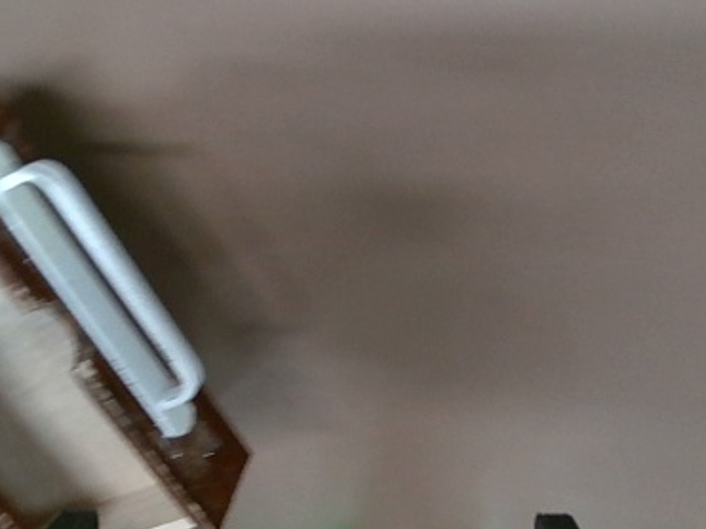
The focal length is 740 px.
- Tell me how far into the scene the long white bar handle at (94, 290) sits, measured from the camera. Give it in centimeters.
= 42
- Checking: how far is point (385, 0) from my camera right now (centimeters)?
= 46
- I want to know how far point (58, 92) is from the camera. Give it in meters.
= 0.55
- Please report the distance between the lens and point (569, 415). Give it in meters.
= 0.60
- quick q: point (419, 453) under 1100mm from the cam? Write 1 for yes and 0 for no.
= 1
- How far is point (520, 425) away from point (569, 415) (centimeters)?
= 4
